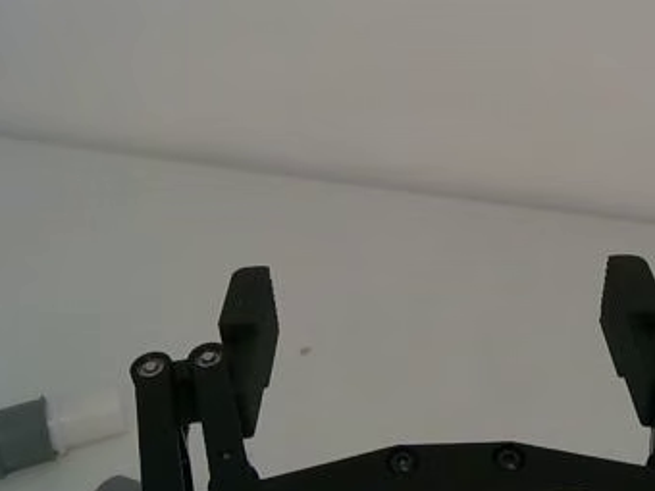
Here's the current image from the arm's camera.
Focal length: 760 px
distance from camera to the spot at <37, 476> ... 32.2 cm
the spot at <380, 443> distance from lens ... 32.9 cm
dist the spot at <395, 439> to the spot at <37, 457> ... 14.3 cm
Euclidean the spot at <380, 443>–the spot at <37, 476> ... 13.9 cm
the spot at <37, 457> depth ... 31.4 cm
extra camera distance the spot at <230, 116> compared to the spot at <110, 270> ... 7.7 cm
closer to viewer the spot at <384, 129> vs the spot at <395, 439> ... The spot at <395, 439>
